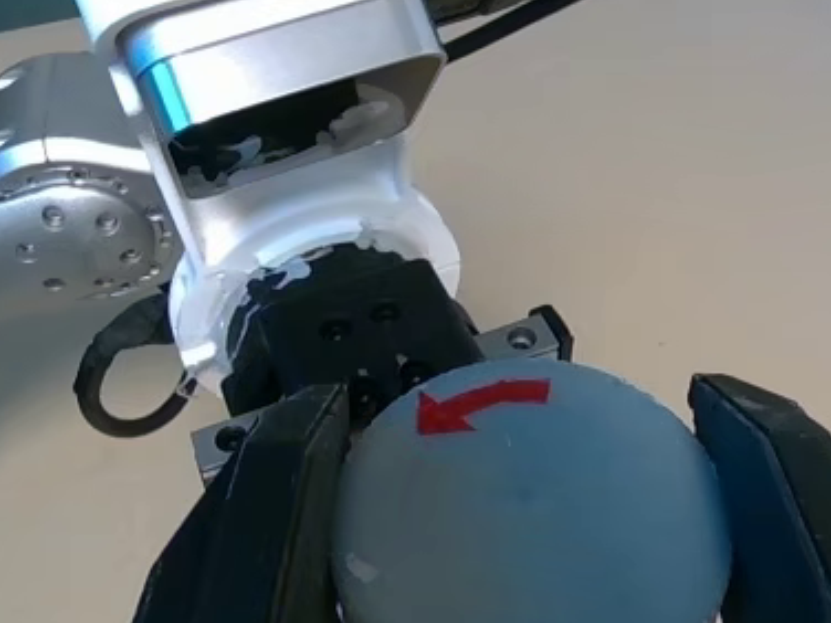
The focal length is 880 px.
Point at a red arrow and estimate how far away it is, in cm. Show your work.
Pixel: (482, 403)
Endpoints: (417, 416), (550, 395)
Span in the image = sqrt((550 - 417)**2 + (416 - 395)**2) = 135 px
Actual span ~ 1.8 cm
Depth = focal length * actual span / span in the image = 880 * 1.8 / 135 = 11.7 cm
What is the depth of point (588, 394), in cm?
11.7
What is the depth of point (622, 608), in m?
0.095
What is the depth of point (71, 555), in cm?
33.3
